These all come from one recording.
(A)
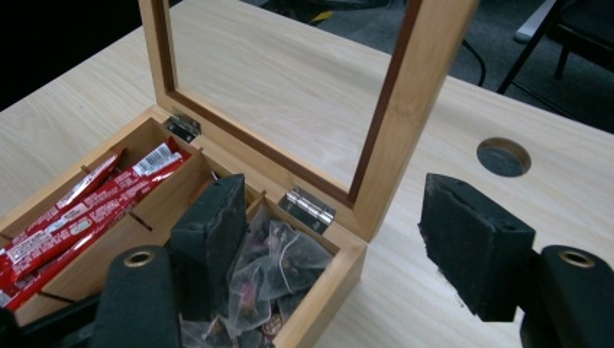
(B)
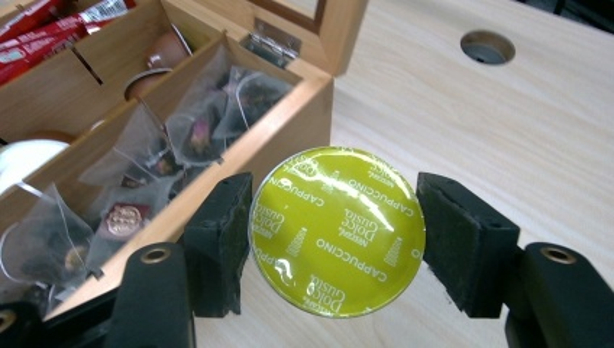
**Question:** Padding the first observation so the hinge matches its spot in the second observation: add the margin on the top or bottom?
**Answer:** Bottom.

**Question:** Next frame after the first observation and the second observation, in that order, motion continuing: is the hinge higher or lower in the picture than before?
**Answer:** Higher.

